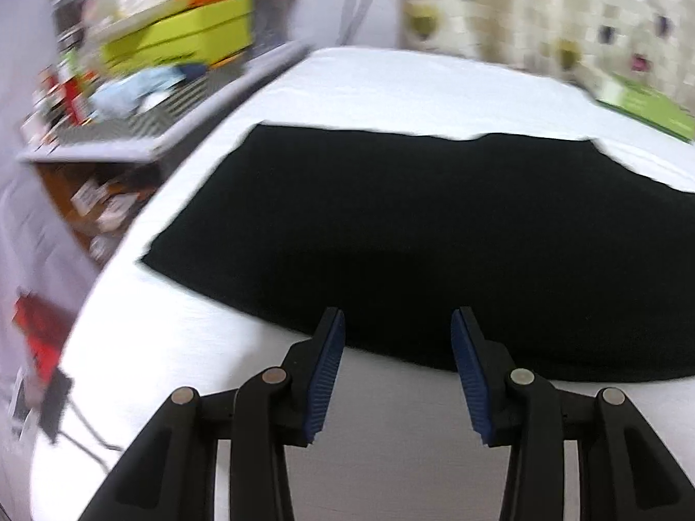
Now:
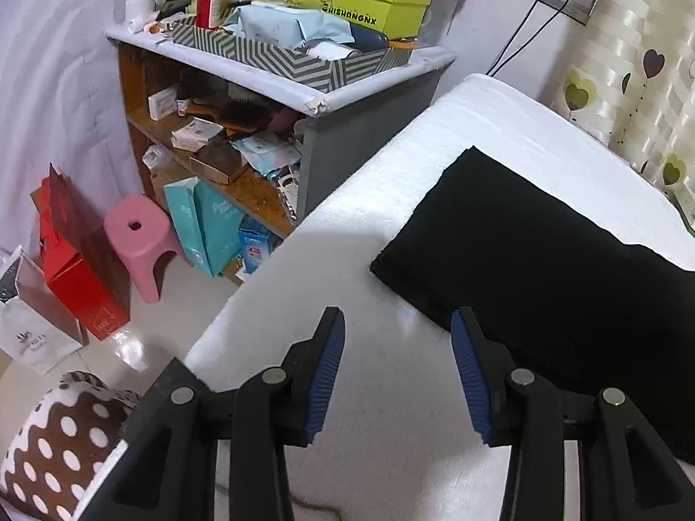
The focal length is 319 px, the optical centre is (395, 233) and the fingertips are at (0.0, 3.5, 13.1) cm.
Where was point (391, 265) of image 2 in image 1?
[156, 256]
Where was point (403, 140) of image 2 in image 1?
[202, 145]
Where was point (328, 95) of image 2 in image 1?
[161, 137]
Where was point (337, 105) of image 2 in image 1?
[173, 141]
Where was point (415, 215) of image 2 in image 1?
[185, 208]
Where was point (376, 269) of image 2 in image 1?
[150, 263]
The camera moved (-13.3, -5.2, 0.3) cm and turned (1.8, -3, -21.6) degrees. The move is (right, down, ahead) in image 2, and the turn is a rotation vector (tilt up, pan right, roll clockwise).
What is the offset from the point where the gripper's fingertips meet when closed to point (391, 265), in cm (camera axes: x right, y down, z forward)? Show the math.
Match in image 1: (156, 256)
Lens distortion: too large to triangulate
Depth: about 15.6 cm
Right of the camera = (x - centre x) * depth / focal length = (391 - 395) * 15.6 / 319 = -0.2 cm
Down from the camera = (y - centre y) * depth / focal length = (265 - 233) * 15.6 / 319 = 1.6 cm
Offset = (right, down, depth) - fingertips = (-0.2, 1.6, 15.6) - (0.0, 3.5, 13.1) = (-0.2, -1.9, 2.5) cm
Between the fingers? no
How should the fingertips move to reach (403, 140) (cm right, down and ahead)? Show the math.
Match in image 1: (202, 145)
Lens distortion: too large to triangulate
Depth: about 25.5 cm
Right of the camera: about 0.7 cm
Down from the camera: about -7.7 cm
Offset = (right, down, depth) - fingertips = (0.7, -7.7, 25.5) - (0.0, 3.5, 13.1) = (0.7, -11.2, 12.4) cm
Between the fingers? no
